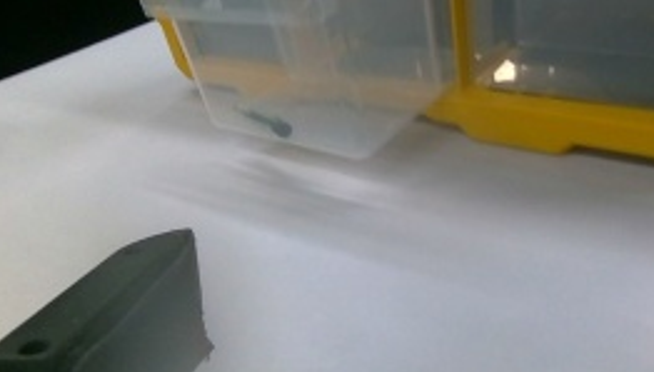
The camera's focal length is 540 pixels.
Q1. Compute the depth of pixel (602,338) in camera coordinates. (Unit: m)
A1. 0.166

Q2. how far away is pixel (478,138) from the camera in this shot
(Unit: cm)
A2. 29.2

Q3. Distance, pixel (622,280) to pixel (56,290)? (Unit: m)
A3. 0.243

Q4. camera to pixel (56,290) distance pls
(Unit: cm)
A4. 26.2

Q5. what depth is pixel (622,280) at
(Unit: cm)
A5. 18.5

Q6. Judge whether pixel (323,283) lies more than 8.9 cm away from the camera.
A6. Yes

